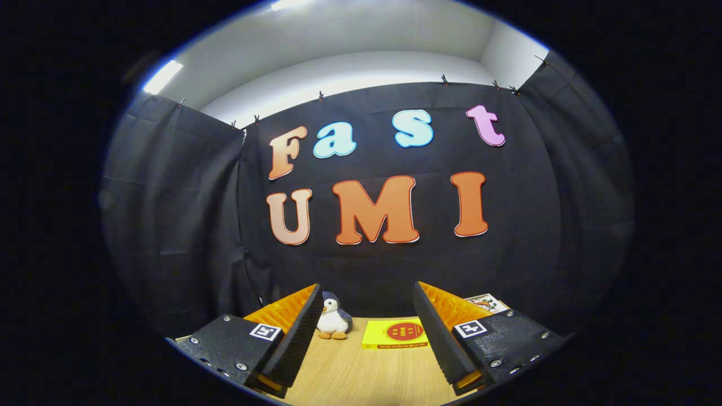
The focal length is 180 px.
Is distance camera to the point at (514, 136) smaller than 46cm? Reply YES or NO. NO
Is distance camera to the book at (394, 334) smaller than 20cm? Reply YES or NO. NO
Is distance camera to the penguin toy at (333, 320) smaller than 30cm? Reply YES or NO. NO
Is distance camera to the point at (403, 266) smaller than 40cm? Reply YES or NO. NO
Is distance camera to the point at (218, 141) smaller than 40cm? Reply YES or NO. NO
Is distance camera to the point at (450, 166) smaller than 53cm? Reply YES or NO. NO
